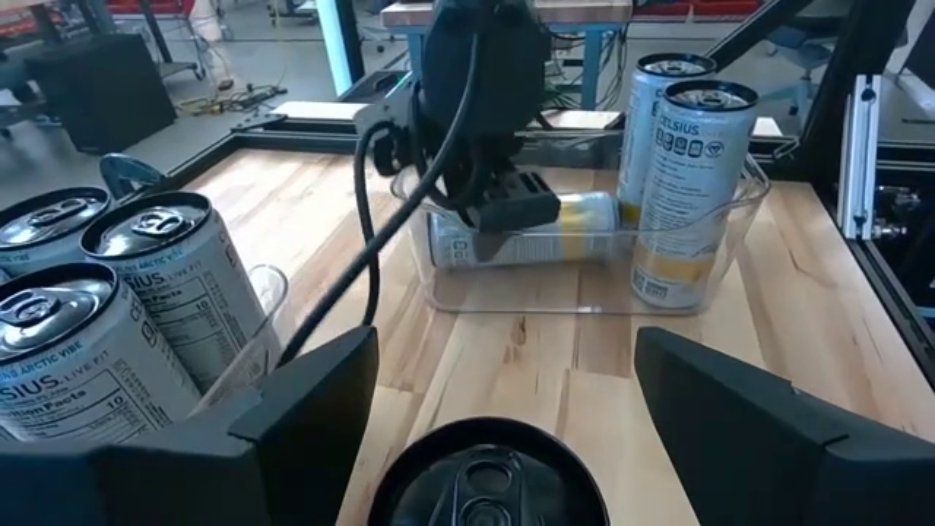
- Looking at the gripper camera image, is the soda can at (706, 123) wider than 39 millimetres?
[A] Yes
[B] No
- [A]
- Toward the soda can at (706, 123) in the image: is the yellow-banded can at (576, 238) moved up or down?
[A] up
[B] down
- [A]
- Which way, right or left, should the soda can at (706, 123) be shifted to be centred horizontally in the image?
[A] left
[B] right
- [A]
